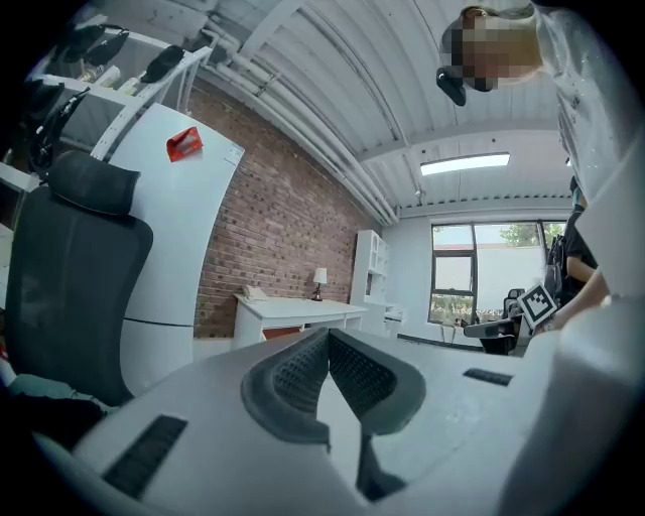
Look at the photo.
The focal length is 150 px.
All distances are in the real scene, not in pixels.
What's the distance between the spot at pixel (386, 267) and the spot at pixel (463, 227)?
2.00m
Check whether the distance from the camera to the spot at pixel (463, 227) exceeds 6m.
No.
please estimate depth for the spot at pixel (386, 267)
I'd say 2.91m.
